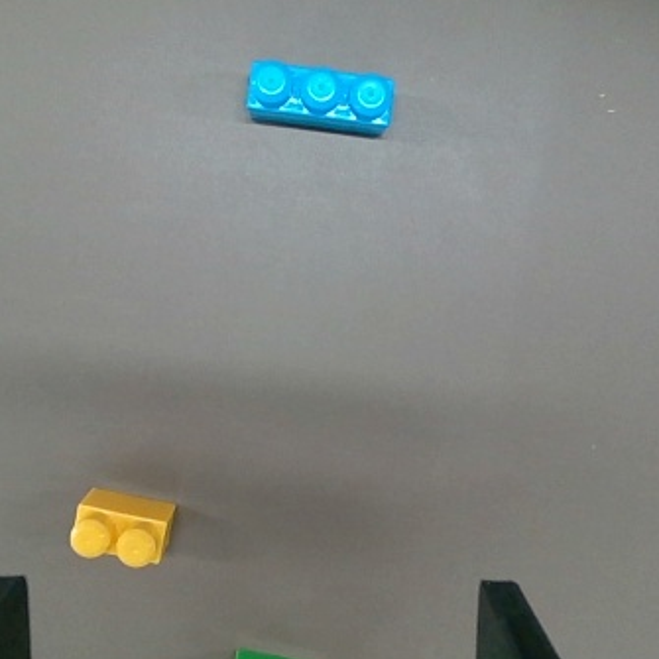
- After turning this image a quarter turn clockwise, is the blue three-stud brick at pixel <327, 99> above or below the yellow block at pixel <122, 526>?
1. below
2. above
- 1.
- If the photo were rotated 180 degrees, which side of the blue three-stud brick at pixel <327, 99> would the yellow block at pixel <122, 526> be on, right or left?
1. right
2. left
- 1.
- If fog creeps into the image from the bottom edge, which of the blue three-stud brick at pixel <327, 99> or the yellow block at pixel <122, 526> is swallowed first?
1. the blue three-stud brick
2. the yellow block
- 2.
